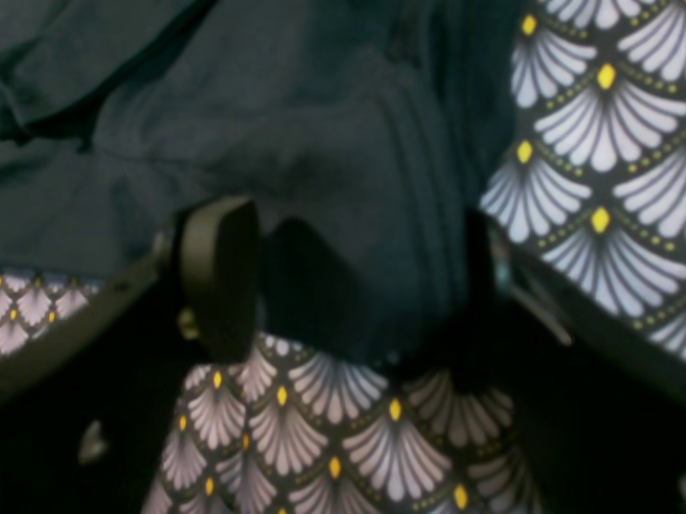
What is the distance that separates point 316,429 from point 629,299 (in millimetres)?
104

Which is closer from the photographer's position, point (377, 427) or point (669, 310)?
point (669, 310)

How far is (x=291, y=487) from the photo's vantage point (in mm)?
139

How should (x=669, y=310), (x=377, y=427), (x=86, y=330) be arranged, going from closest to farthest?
(x=86, y=330) < (x=669, y=310) < (x=377, y=427)

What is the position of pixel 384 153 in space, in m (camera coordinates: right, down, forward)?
(0.011, -0.027, 0.103)

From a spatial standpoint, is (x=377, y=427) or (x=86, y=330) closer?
(x=86, y=330)

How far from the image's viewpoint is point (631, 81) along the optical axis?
0.344ft

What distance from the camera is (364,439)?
0.128 metres

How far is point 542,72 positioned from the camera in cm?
11.7

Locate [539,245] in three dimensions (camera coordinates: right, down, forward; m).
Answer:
(0.056, -0.003, 0.112)

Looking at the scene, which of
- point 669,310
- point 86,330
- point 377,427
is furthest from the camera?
point 377,427

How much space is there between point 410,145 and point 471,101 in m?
0.022

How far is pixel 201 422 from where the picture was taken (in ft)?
0.527

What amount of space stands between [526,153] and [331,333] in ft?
0.254

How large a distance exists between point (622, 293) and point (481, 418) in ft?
0.169

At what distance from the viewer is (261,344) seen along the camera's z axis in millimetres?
150

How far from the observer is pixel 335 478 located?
132 millimetres

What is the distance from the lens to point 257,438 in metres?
0.148

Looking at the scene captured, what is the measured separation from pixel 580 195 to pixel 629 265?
0.023 m

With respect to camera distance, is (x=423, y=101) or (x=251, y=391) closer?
(x=423, y=101)

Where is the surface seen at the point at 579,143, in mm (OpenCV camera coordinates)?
(67, -32, 110)

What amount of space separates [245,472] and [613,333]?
138 mm

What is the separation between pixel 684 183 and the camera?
9.7 cm
